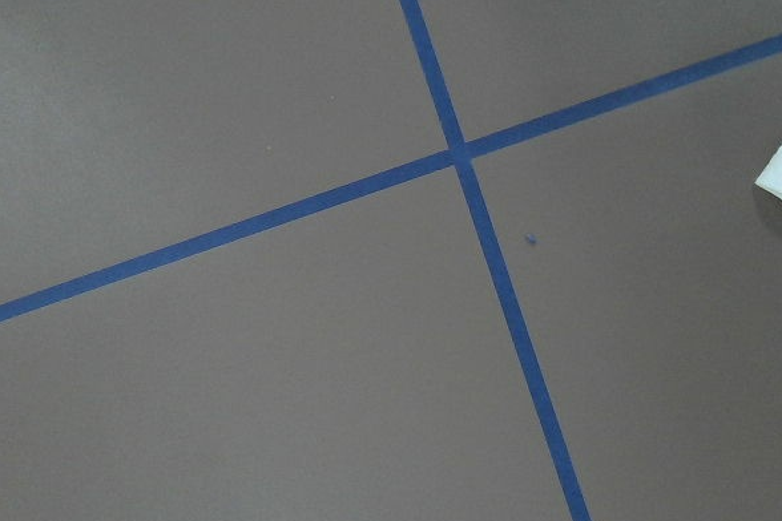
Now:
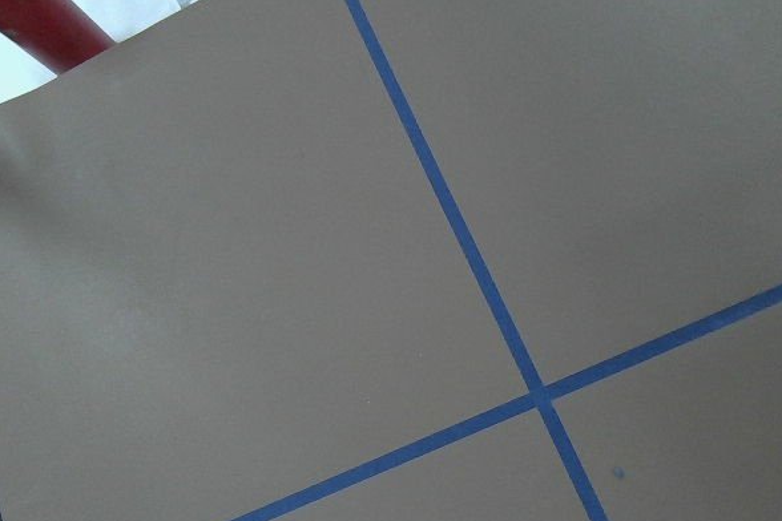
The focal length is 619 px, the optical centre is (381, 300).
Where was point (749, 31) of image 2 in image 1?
out of view
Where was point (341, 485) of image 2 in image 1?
[232, 237]
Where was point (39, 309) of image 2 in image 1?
out of view
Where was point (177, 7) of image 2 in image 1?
out of view
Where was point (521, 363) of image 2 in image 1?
[444, 115]
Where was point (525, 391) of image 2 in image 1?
[445, 147]
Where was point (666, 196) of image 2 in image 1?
out of view
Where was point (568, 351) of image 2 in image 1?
[496, 106]
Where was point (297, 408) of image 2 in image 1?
[187, 149]
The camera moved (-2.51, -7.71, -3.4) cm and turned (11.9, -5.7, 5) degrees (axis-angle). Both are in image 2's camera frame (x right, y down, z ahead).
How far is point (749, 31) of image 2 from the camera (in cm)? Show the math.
Same point in image 1: out of view, so can't triangulate
Estimated depth ~ 41.6 cm
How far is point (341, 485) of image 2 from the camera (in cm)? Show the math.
Same point in image 1: (232, 237)
Lens distortion: small
With the camera's turn undone = (232, 237) rotated by (-11.9, 5.7, -5) degrees = (296, 376)
Shift in y = 376 - 485 = -109 px
Pixels from centre = 376 - 300 = 76 px
Depth = (focal length * move down - pixels from centre * move ahead) / shift = (619 * (-7.71) - 76 * (-3.4)) / (-109) = (-4772.49 - (-258.4)) / (-109) = -4514.09 / (-109) = 41.4 cm
